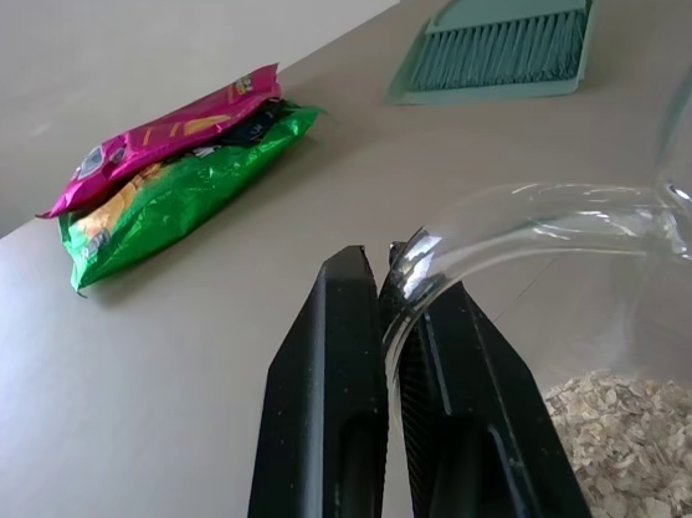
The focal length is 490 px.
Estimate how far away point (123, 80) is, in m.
0.562
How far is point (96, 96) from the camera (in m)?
0.550
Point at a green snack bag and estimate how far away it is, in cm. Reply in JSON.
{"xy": [188, 188], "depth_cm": 31.9}
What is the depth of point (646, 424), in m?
0.135
